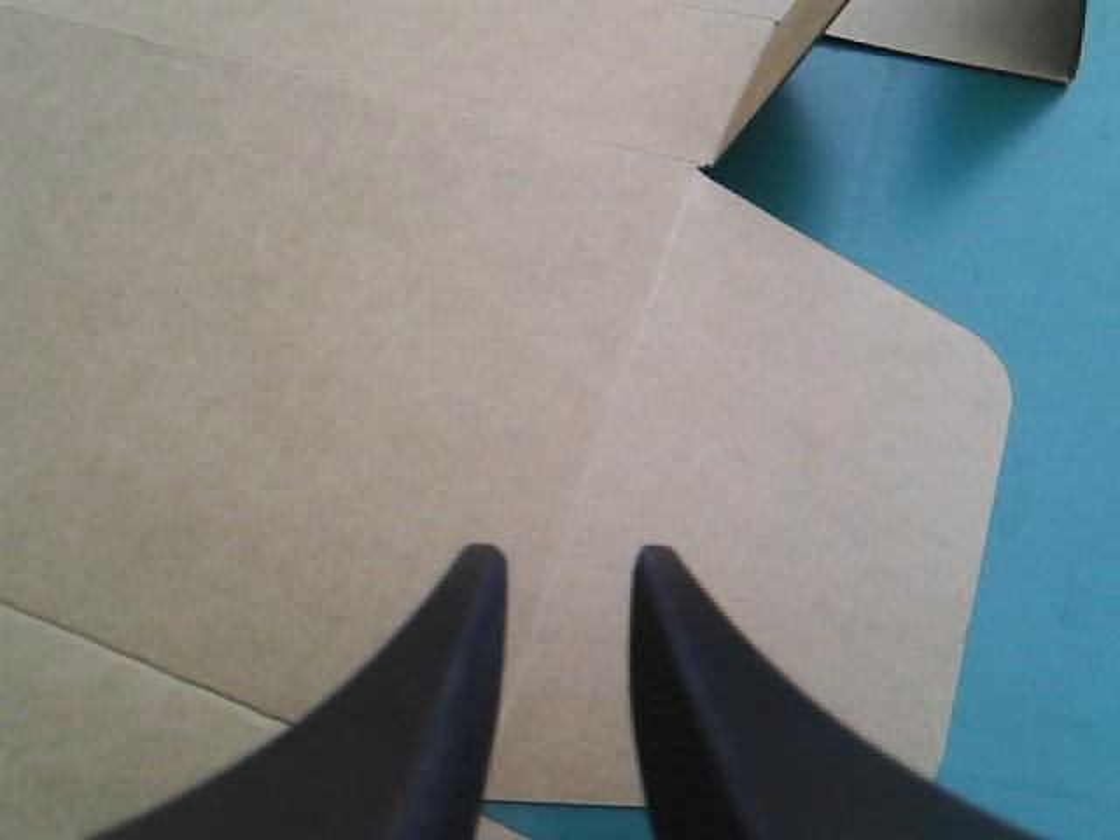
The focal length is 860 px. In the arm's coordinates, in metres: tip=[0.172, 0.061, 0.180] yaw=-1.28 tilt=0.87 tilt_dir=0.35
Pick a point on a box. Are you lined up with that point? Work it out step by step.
Box: at (350, 315)
Where the gripper would land if lowered vertically: (585, 713)
Gap right in the picture ~ -0.072 m
Gap up in the picture ~ 0.115 m
Picture right, in the arm's axes = (cos(yaw), sin(yaw)) = (cos(-1.28), sin(-1.28)) = (0.287, -0.958)
Picture up, in the arm's axes = (-sin(yaw), cos(yaw)) = (0.958, 0.287)
Move = gap right * picture right + gap up * picture up = -0.072 * (0.287, -0.958) + 0.115 * (0.958, 0.287) = (0.090, 0.102) m
Goal = tip + move = (0.172, 0.061) + (0.090, 0.102) = (0.262, 0.163) m
Length of the move = sqrt(0.090**2 + 0.102**2) = 0.136 m
Lined up (within 0.02 m)? 0.136 >= 0.02, so no
